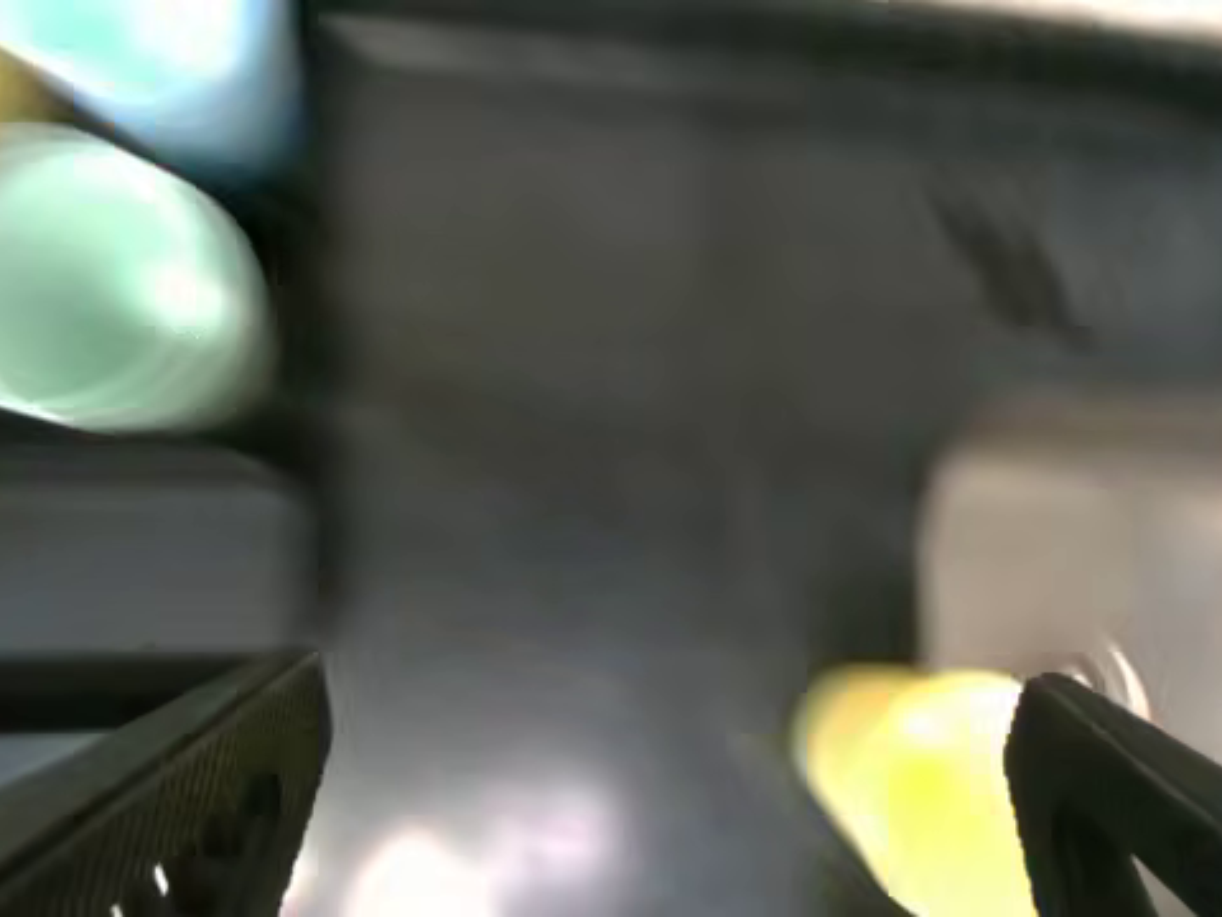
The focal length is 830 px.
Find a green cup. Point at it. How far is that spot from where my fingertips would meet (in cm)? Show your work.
Where the fingertips would meet: pixel (628, 765), depth ~ 9.6 cm
Green cup: pixel (80, 319), depth ~ 22.4 cm
Ahead = object depth - fingertip depth = 22.4 - 9.6 = 12.8 cm
Right of the fingertips ~ -14.9 cm
Down from the fingertips ~ -7.4 cm
Distance = sqrt(ahead**2 + right**2 + down**2) = sqrt(12.8**2 + (-14.9)**2 + (-7.4)**2) = 21.0 cm
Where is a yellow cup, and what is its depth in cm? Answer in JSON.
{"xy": [902, 729], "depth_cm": 25.1}
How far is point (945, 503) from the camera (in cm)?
35.9
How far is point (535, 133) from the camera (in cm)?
33.7
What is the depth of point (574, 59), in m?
0.337
